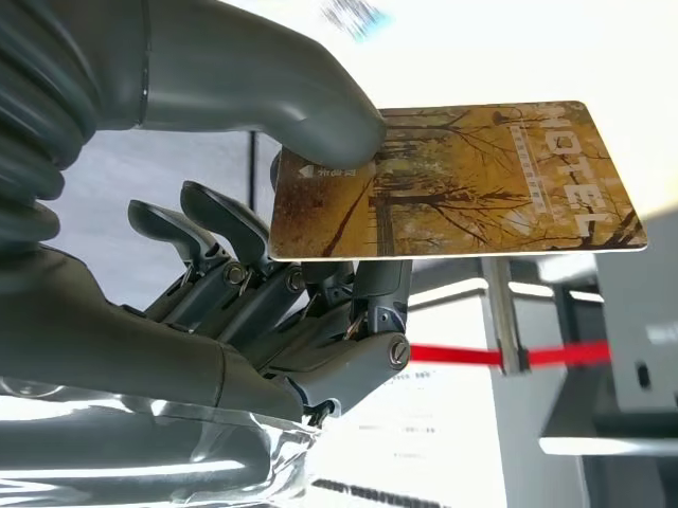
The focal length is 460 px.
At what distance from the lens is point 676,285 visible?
77.1 centimetres

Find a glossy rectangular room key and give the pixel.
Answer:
(453, 180)

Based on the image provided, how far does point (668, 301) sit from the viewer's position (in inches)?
30.31

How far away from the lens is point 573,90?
274mm

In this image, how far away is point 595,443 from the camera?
749 mm

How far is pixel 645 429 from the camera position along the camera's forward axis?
721 mm

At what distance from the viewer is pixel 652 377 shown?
2.445 feet

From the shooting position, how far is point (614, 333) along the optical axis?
2.652 feet

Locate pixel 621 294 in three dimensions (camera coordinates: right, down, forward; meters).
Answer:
(0.532, 0.077, 0.823)

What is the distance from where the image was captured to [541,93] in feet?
0.91
